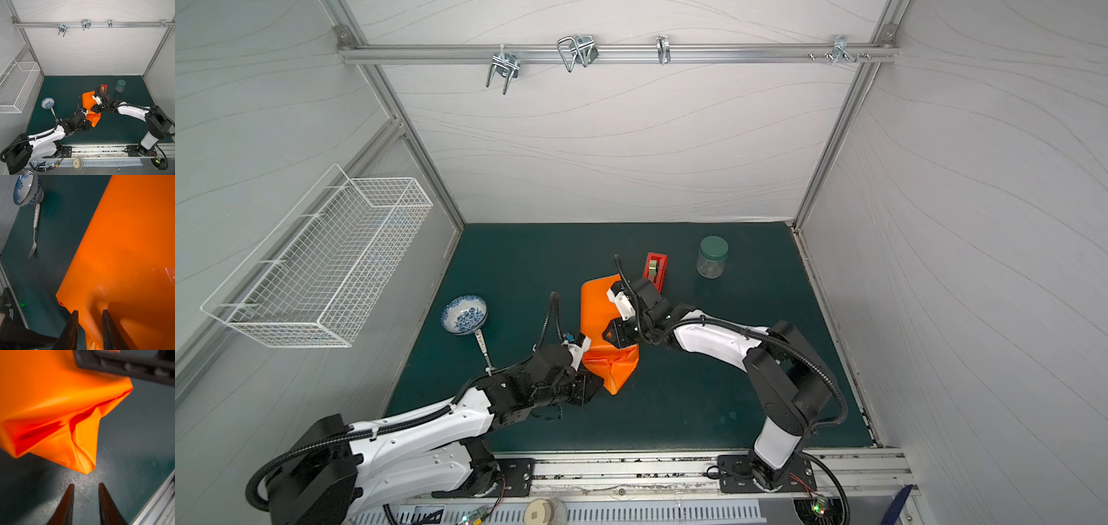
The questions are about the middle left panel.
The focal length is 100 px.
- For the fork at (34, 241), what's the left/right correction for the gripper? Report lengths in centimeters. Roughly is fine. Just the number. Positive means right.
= -18
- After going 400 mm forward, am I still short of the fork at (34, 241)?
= nope
